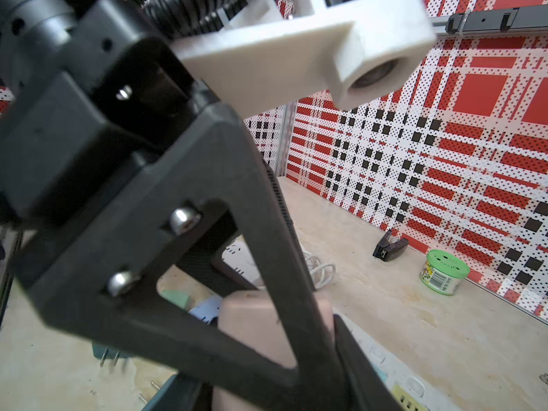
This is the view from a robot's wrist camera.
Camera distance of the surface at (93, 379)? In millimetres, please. 231
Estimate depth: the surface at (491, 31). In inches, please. 16.6
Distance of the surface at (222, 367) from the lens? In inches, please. 2.4
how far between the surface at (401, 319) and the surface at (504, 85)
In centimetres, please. 46.6
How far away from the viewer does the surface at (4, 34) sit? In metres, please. 0.078
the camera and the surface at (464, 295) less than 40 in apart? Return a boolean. true
